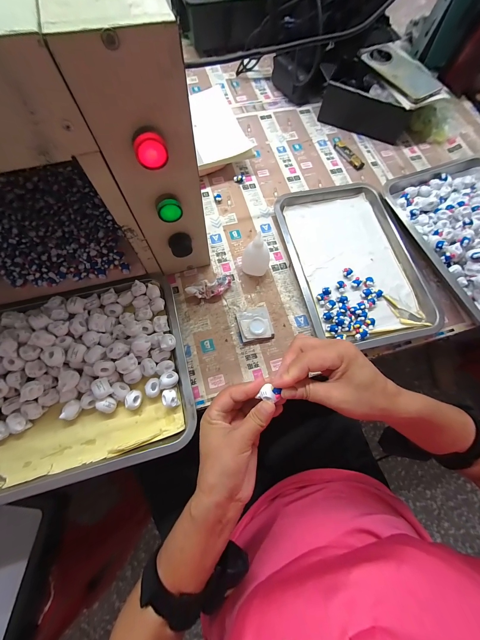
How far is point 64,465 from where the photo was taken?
0.31 m

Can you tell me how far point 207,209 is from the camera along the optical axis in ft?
1.51

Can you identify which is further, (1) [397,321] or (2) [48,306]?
(1) [397,321]

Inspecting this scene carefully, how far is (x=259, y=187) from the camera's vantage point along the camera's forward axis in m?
0.48

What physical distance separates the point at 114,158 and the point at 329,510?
0.47 metres

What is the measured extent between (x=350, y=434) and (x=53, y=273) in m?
0.55

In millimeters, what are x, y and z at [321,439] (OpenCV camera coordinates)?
(142, 207, 416)

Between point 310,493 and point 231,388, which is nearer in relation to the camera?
point 231,388

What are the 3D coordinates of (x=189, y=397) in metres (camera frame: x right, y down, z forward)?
(-0.068, 0.105, 0.323)

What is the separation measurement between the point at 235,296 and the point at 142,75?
0.893 ft

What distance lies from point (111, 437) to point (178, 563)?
0.16 metres

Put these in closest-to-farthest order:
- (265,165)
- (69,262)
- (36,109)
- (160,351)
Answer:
(36,109), (160,351), (69,262), (265,165)

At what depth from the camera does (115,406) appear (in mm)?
326

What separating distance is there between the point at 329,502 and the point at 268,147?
65.4 centimetres

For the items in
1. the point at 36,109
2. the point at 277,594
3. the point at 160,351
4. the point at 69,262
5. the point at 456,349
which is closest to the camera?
the point at 36,109

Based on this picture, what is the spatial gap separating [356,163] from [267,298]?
1.201ft

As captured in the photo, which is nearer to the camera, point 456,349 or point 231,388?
point 231,388

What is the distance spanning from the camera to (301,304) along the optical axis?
1.306 feet

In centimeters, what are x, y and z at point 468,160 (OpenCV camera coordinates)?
(45.3, -31.6, 47.4)

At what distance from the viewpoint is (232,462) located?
0.757ft

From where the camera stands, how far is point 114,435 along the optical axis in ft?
1.06

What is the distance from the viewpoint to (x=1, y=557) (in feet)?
1.68

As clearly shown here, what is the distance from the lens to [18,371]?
1.036ft
